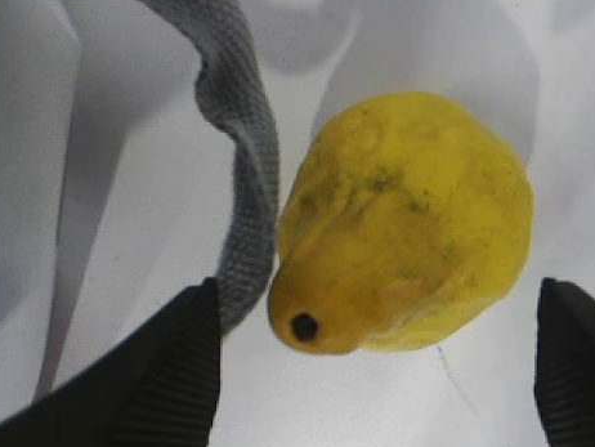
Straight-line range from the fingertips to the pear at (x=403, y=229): 3.6 centimetres.
